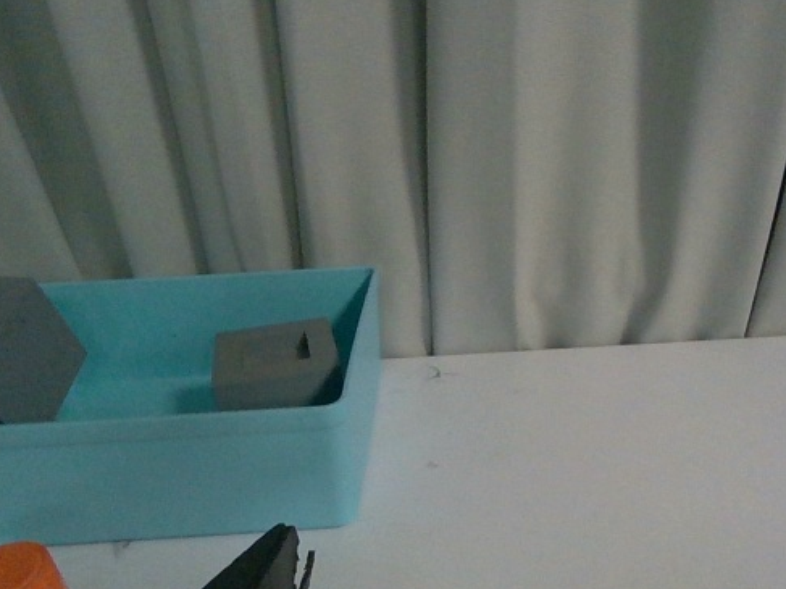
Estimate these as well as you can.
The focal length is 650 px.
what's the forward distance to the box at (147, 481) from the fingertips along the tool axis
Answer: 24.1 centimeters
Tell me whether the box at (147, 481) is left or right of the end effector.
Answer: Left
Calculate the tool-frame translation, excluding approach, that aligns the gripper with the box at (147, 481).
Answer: 21.8 centimeters to the left, then 18.4 centimeters down
